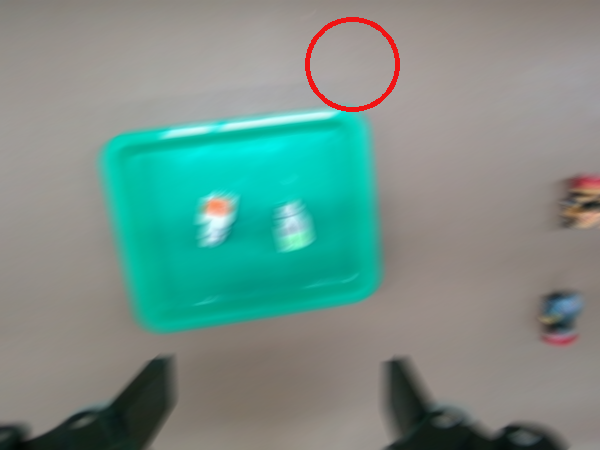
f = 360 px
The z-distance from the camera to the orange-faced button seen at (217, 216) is 46.4 centimeters.
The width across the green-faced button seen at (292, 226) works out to 3.7 centimeters.
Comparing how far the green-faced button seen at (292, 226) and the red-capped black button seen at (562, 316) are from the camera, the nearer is the green-faced button.
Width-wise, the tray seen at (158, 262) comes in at 33.3 centimeters.
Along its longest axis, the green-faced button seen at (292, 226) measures 6.2 centimeters.
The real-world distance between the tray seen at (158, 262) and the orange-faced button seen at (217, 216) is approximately 11.5 centimeters.
